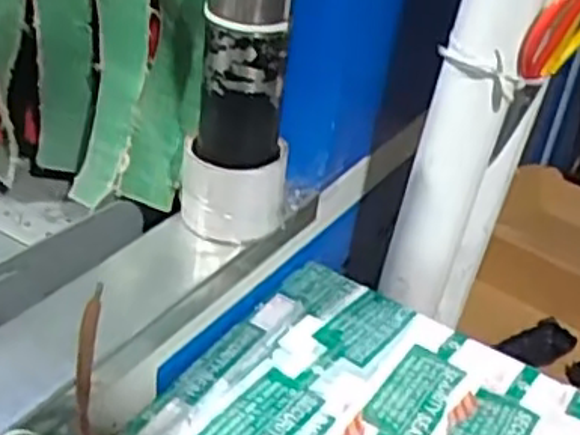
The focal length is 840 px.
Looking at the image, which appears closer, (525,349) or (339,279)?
(339,279)

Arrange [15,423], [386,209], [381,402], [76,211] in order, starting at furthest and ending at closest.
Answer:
1. [386,209]
2. [76,211]
3. [381,402]
4. [15,423]

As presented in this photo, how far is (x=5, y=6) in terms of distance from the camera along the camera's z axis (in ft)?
2.276

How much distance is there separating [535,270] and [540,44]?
566mm

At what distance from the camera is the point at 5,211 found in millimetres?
774

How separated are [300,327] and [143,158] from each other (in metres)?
0.201

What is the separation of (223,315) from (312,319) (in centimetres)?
8.2

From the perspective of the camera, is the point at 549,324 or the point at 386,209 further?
the point at 549,324

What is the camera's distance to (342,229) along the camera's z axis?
869 millimetres

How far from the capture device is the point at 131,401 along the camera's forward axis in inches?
25.34

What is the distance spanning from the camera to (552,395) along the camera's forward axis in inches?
27.85

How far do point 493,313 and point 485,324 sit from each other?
2.0 centimetres

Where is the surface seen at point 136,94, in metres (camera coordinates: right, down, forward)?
(-0.132, -0.106, 0.719)

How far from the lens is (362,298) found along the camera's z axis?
0.787 meters

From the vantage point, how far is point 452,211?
830 mm

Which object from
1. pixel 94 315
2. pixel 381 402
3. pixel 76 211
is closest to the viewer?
pixel 94 315

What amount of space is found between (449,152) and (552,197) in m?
0.683

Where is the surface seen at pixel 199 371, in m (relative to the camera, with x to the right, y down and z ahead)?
(-0.074, 0.126, 0.691)

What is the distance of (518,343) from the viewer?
3.710 ft

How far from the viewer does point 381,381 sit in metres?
0.700

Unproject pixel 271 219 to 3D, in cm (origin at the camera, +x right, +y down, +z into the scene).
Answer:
(-1.6, 0.1, 73.4)

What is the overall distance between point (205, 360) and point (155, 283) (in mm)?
80
